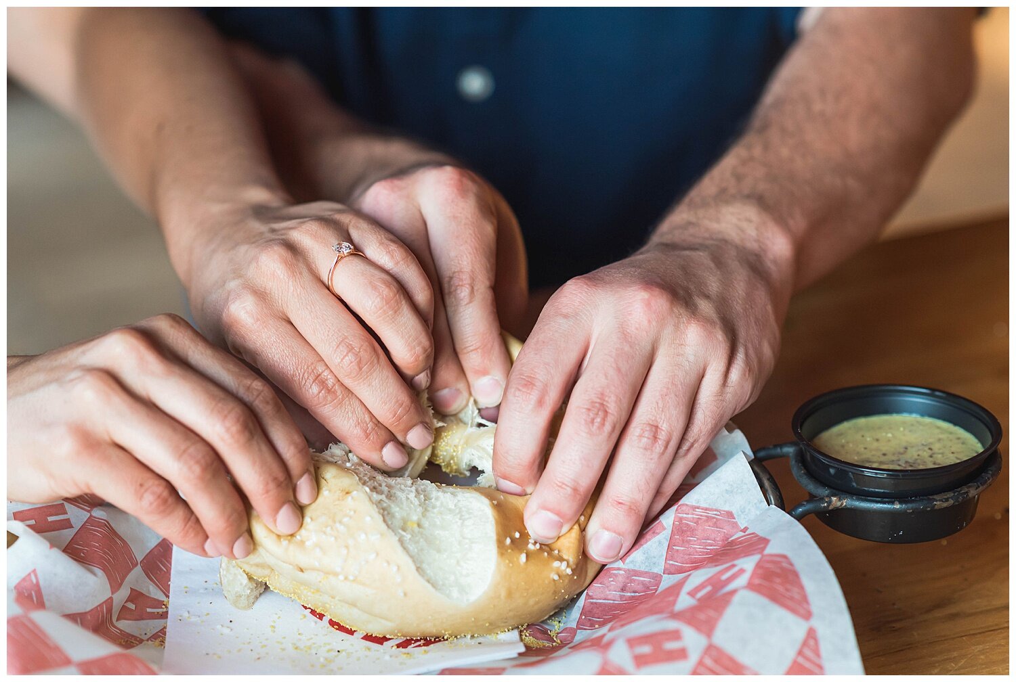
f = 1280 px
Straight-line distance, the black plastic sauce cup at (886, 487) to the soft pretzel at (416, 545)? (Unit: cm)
Around 14.8 centimeters.
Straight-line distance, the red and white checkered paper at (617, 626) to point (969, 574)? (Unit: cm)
Around 13.6 centimeters.
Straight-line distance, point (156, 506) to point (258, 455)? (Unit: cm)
Around 3.3 centimeters.
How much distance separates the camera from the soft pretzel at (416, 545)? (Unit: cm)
Around 40.5 centimeters.
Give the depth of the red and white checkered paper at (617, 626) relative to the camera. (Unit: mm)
Around 381 millimeters.
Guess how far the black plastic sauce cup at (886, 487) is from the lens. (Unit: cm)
Around 40.1 centimeters.
